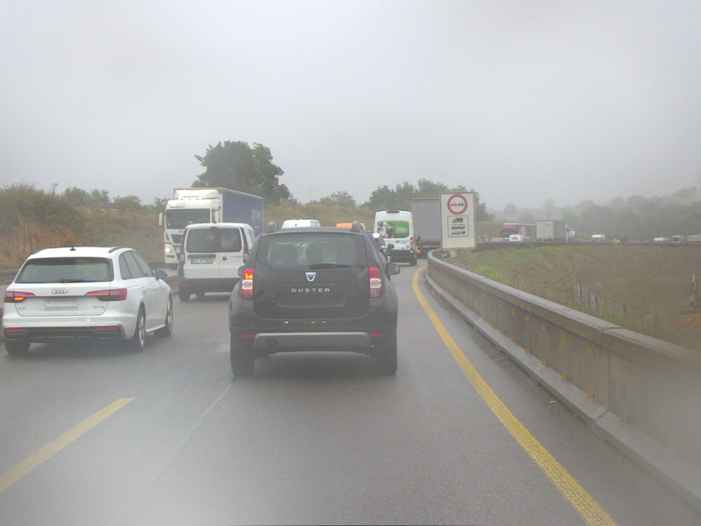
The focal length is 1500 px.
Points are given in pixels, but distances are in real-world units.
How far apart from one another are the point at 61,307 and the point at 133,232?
129cm

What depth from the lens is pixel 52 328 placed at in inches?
742

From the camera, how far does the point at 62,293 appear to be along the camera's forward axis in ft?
61.8

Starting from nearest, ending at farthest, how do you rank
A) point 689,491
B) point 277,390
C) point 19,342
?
1. point 689,491
2. point 277,390
3. point 19,342

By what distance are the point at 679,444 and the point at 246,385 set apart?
287 inches

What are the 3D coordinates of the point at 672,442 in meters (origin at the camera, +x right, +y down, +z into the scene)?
(1.93, 1.07, 8.99)

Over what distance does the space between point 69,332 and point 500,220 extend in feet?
115

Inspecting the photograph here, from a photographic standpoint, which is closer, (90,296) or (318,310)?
(318,310)

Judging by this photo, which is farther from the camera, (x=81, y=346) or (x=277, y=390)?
(x=81, y=346)

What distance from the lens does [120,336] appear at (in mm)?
18861

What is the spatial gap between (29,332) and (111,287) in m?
1.18

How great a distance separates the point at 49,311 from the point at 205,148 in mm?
4542

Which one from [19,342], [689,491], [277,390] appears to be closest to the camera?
[689,491]

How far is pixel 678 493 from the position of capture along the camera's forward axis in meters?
8.56

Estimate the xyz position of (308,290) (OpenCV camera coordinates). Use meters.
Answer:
(-0.43, 0.28, 15.36)

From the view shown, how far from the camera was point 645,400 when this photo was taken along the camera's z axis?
28.4ft

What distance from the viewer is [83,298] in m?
18.9

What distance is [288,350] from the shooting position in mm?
15520

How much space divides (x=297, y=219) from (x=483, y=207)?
1486 inches

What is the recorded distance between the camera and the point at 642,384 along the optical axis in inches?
399

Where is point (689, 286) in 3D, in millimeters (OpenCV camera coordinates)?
(1951, 132, 8631)

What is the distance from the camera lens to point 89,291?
18857mm

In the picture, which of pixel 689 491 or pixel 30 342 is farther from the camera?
pixel 30 342
